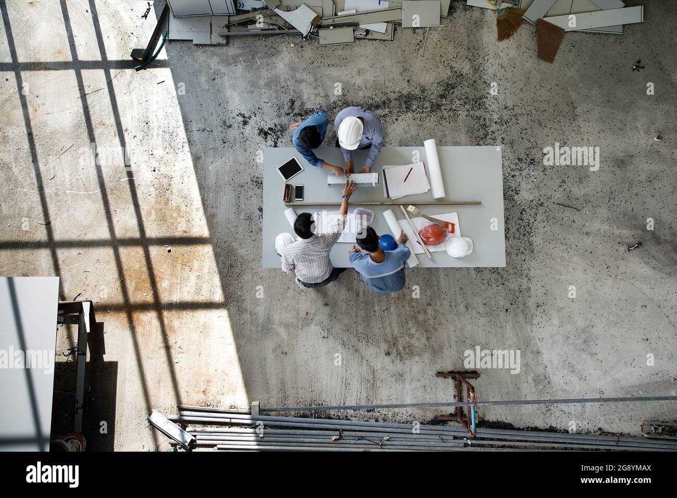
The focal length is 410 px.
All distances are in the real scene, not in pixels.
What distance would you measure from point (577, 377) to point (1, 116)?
6.90 meters

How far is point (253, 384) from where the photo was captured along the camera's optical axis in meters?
4.33

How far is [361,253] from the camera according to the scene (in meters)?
3.31

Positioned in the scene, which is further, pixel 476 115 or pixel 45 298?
pixel 476 115

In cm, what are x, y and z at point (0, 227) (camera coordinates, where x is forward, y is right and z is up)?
(451, -371, 23)

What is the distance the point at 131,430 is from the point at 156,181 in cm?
264

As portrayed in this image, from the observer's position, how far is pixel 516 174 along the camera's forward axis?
446cm

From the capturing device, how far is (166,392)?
4316 millimetres

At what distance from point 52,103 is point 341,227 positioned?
3.83 m

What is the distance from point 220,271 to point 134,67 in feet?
8.34

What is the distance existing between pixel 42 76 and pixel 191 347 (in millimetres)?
3532

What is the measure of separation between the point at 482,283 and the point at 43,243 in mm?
4786

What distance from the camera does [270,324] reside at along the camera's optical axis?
14.4 ft

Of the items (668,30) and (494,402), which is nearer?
(494,402)

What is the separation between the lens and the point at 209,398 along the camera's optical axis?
4312mm

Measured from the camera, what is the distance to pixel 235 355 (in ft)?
14.3

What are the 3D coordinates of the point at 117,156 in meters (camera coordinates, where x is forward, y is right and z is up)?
(4.59, -2.47, 1.04)

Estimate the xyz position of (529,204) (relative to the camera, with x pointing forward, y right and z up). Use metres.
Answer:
(4.43, 2.06, 0.47)

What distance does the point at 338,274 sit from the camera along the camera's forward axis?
388 centimetres

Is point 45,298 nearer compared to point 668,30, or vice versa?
point 45,298

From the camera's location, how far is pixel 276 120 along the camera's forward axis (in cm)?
457
